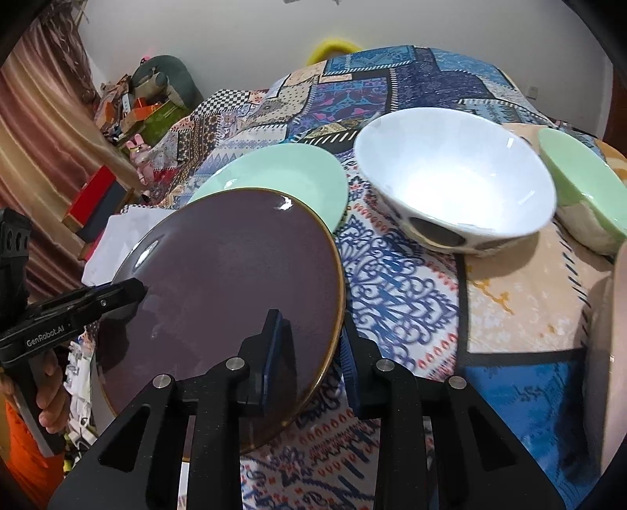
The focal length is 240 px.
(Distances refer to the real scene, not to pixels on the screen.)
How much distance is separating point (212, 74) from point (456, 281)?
5.391ft

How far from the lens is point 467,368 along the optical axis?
0.091 metres

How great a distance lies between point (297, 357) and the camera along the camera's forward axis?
0.106 m

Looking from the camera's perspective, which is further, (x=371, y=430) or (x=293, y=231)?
(x=293, y=231)

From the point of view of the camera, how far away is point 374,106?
0.382 m

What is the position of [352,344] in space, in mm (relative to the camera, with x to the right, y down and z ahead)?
(18, 32, 87)

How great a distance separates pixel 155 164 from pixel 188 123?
19.1cm

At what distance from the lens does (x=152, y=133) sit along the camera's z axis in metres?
1.012

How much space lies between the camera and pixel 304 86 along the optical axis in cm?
51.1

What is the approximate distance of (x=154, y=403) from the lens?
5.3 cm

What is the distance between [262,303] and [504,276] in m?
0.143

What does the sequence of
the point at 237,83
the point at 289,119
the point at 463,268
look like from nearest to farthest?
the point at 463,268 → the point at 289,119 → the point at 237,83

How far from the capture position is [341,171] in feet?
0.636

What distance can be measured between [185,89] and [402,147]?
1.520 metres

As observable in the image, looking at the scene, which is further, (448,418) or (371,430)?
(371,430)

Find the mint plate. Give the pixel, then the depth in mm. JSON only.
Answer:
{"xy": [282, 176], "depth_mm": 236}

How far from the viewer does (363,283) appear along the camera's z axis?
0.135 m

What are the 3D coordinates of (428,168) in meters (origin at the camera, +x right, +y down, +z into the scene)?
(0.098, -0.074, 0.167)
